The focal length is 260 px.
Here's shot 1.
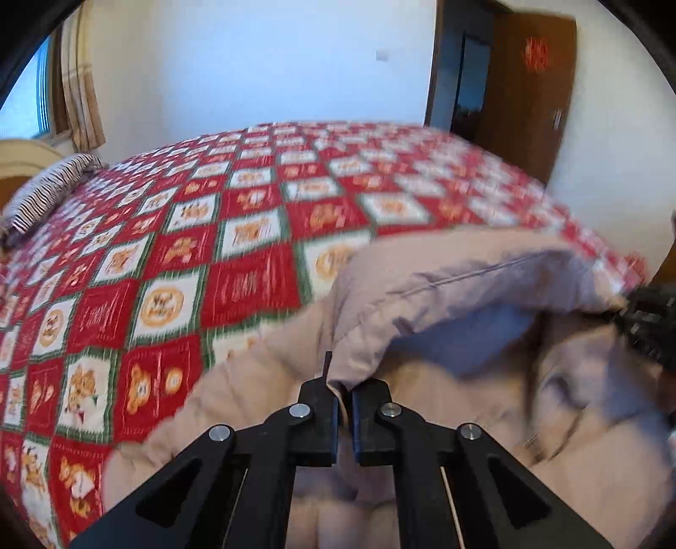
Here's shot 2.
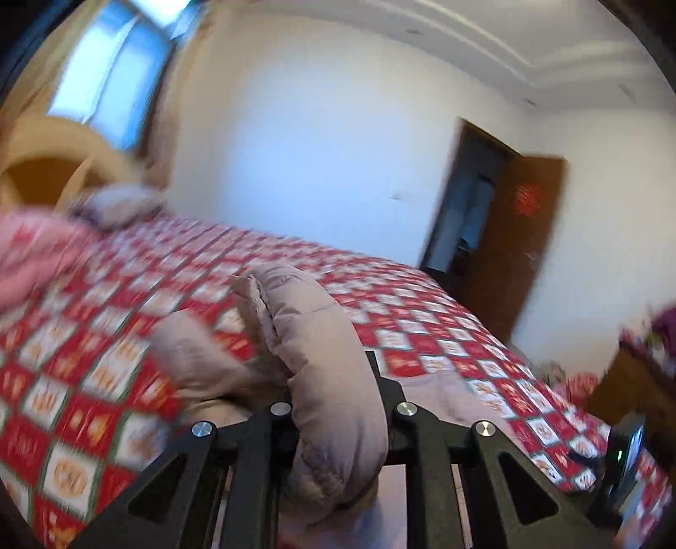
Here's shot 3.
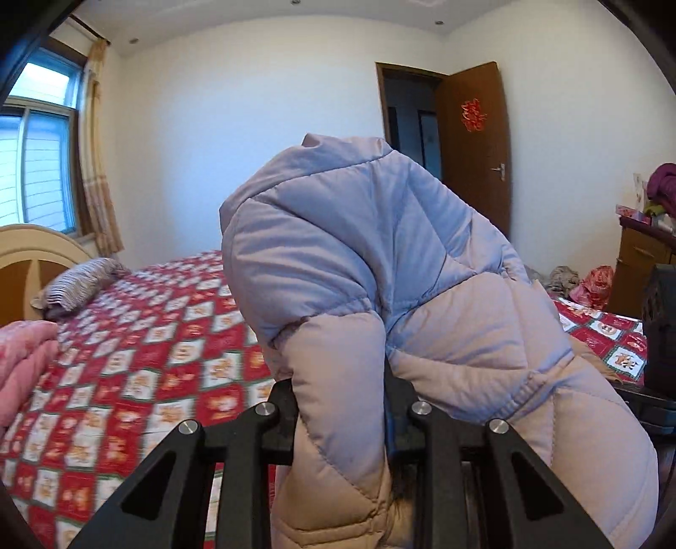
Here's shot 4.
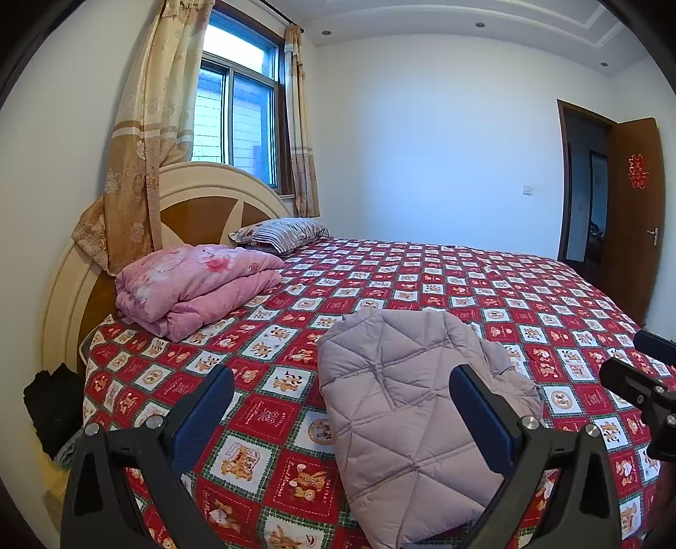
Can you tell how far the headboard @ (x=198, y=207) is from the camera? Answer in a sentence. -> I'd say 108.5 cm.
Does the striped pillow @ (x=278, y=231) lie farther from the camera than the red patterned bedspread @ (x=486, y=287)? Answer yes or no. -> Yes
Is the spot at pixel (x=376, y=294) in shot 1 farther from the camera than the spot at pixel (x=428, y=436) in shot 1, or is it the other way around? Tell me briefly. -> The spot at pixel (x=376, y=294) in shot 1, I'd say.
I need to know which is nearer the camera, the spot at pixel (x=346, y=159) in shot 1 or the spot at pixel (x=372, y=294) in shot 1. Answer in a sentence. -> The spot at pixel (x=372, y=294) in shot 1 is closest.
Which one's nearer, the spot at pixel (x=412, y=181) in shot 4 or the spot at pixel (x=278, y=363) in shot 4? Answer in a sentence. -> Pretty sure it's the spot at pixel (x=278, y=363) in shot 4.
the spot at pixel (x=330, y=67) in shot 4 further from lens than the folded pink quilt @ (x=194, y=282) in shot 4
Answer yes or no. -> Yes
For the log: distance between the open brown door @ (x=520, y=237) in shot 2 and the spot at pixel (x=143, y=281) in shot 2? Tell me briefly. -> Just about 278.8 cm.
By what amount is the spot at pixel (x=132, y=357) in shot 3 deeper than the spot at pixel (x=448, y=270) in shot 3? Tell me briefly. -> Just about 29.5 cm.
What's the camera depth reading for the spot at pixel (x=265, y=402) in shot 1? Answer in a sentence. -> I'd say 13.4 cm.
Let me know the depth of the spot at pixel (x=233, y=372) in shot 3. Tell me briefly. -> 40.5 cm from the camera.
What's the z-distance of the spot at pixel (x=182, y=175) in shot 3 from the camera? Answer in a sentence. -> The spot at pixel (x=182, y=175) in shot 3 sits about 167.3 cm away.
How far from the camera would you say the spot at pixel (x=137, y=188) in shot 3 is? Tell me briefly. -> Close to 154.0 cm.
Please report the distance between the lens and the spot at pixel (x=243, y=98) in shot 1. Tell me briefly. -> Maybe 129.4 cm.
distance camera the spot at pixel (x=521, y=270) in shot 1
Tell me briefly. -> Maybe 10.2 cm.
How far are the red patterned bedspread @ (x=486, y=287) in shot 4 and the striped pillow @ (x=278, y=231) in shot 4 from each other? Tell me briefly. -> Around 101.2 cm, point to point.
